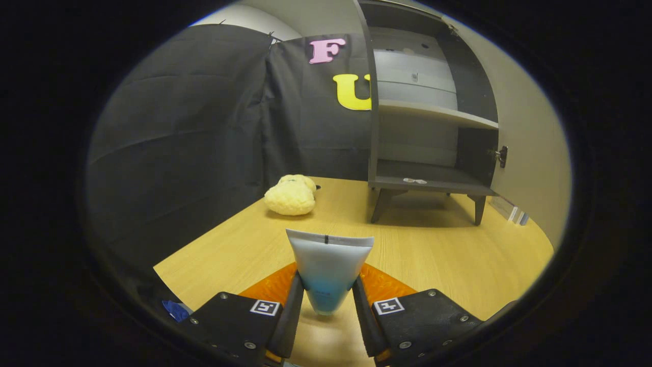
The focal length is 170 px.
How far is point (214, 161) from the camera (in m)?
0.66
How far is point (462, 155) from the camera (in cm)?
46.5
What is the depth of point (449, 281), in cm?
18.4
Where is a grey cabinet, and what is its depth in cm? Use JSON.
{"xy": [432, 112], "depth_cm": 28.9}
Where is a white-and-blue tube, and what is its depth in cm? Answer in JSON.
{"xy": [328, 267], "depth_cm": 9.3}
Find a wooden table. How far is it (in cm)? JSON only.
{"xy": [432, 255], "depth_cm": 26.1}
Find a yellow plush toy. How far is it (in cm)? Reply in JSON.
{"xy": [291, 197], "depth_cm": 41.7}
